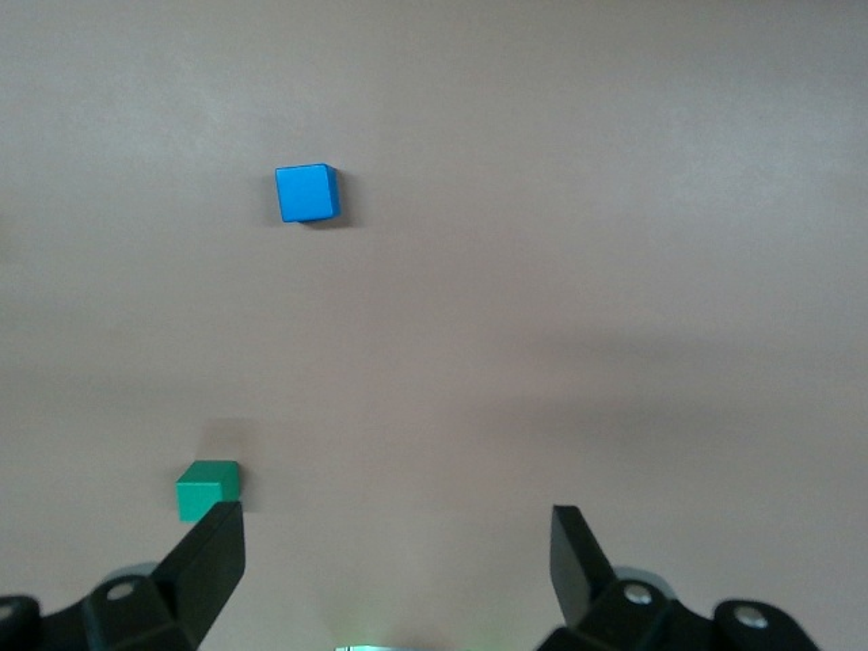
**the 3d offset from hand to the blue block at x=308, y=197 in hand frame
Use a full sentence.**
The displacement from the fingertips to the blue block at x=308, y=197 in the end-effector frame is 105 mm left, 142 mm up and 342 mm forward.

